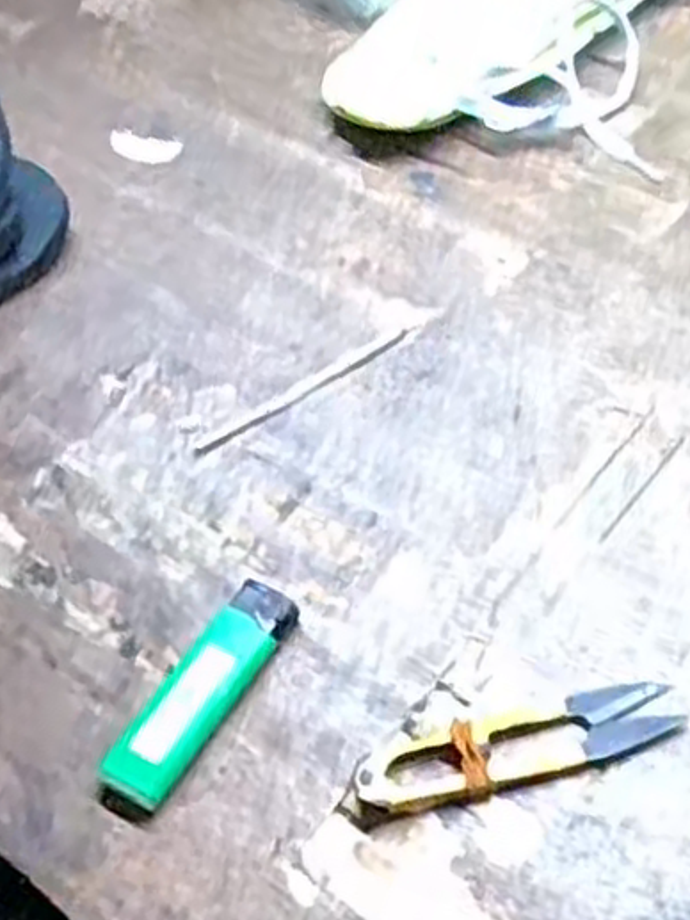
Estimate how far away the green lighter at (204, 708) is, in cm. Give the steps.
Edges: (275, 589), (111, 807)
Actual size: about 8.9 cm
Size in the image = sqrt((275 - 111)^2 + (807 - 589)^2) = 273 px
Focal length: about 1180 px
Depth = focal length * actual size / size in the image = 1180 * 8.9 / 273 = 38.5 cm
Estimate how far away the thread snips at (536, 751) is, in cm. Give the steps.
Edges: (349, 801), (682, 711)
Actual size: about 10.6 cm
Size in the image = sqrt((682 - 349)^2 + (801 - 711)^2) = 345 px
Depth = focal length * actual size / size in the image = 1180 * 10.6 / 345 = 36.3 cm
